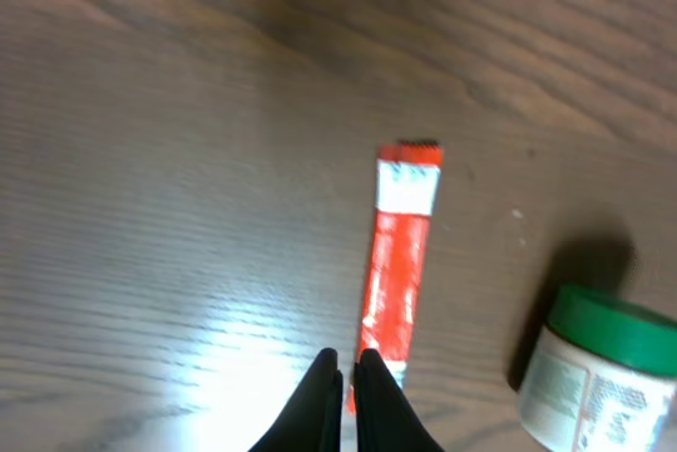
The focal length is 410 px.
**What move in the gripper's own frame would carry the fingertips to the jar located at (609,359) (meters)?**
0.134 m to the right, 0.077 m down, 0.082 m forward.

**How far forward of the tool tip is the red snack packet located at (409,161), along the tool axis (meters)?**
0.138 m.

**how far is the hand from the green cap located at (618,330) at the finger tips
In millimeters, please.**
175 mm.

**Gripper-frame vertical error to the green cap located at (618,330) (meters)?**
0.063 m down.

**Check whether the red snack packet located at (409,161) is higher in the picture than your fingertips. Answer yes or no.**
Yes.

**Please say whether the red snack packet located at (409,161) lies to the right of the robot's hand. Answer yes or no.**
Yes.

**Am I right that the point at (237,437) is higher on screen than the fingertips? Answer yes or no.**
No.

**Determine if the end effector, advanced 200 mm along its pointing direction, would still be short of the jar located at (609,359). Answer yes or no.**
No.

